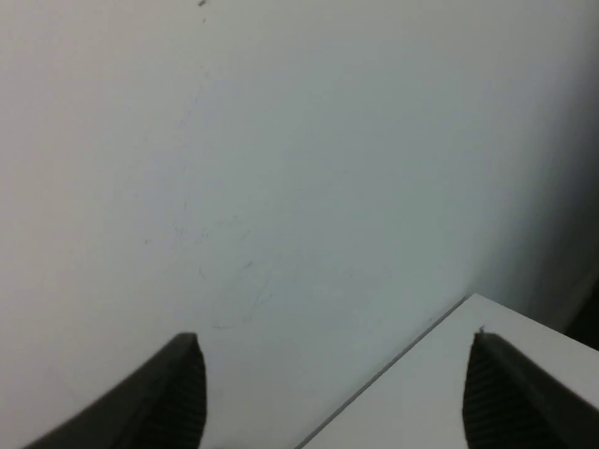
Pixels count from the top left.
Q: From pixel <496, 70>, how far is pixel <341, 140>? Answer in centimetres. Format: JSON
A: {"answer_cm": 26.0}
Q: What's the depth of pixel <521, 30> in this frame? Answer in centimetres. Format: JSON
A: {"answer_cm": 58.7}
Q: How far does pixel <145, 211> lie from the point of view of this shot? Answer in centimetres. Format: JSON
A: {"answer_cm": 29.8}
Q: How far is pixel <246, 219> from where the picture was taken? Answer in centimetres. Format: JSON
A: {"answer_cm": 36.6}
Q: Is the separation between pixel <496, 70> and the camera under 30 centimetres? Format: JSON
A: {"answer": false}
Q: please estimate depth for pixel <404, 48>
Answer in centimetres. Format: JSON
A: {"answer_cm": 42.5}
